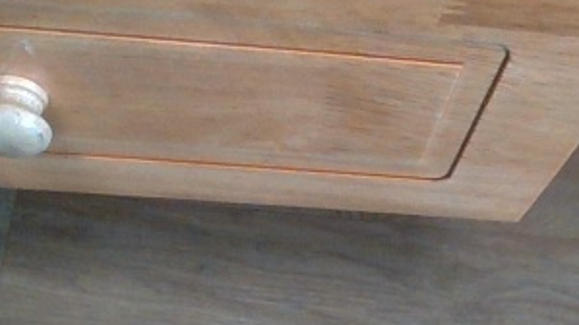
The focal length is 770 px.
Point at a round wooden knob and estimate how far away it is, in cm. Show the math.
Location: (10, 126)
Opposite edges: (7, 76), (7, 155)
Span in pixels = 155 - 76 = 79 px
Actual span ≈ 2.4 cm
Distance = focal length * actual span / span in pixels = 770 * 2.4 / 79 = 23.4 cm
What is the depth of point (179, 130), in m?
0.257
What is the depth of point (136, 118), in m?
0.251
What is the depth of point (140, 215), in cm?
58.8
